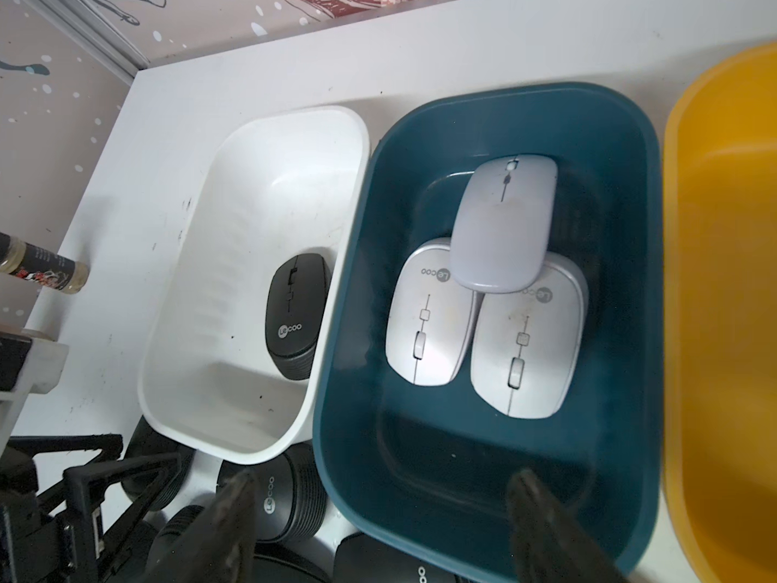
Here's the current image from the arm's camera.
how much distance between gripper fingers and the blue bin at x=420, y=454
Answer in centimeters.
approx 15.9 centimeters
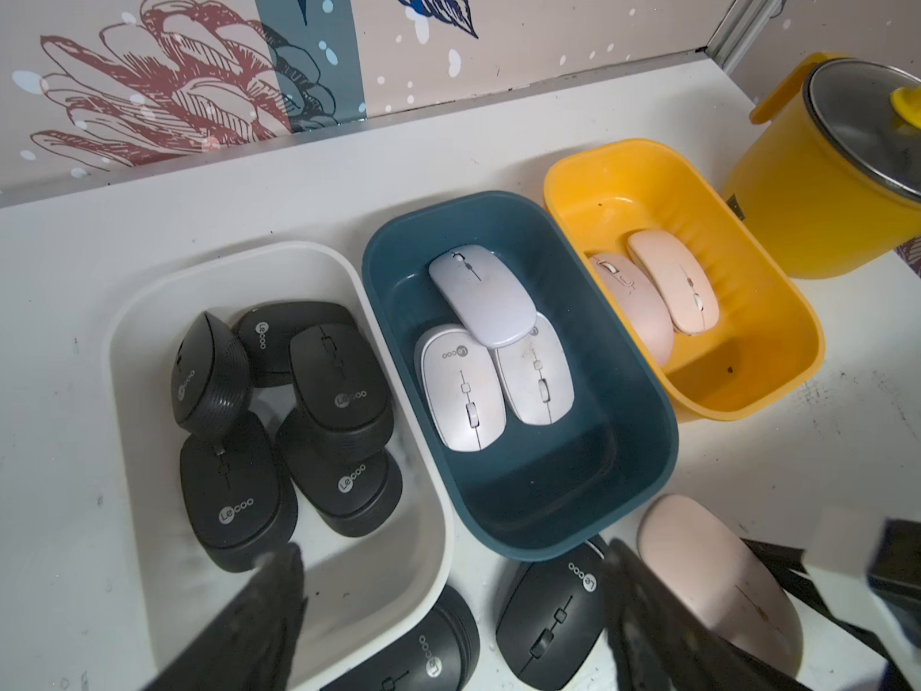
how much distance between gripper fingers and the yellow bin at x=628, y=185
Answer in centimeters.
approx 42.1 centimeters
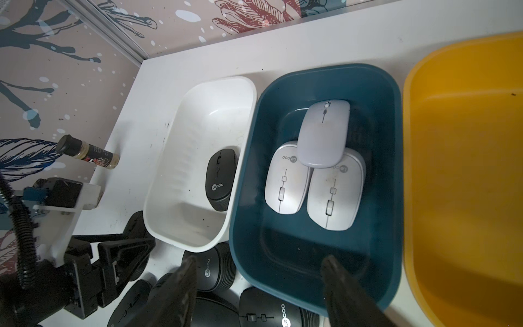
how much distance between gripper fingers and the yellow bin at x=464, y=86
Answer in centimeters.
approx 28.9 centimeters
